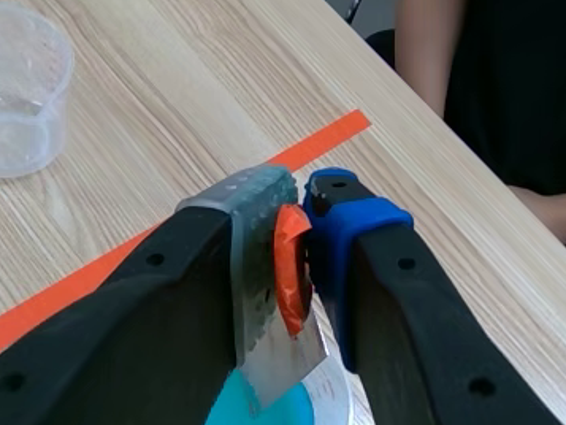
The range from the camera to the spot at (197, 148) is 50 cm.
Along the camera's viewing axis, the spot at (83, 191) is 46 cm out.
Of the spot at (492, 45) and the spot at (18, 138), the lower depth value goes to the spot at (18, 138).
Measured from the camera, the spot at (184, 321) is 9 cm away.
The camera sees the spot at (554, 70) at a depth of 63 cm.
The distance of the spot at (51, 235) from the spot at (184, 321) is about 38 cm.
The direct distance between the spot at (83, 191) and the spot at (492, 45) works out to 46 cm.
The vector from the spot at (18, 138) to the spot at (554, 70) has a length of 52 cm.
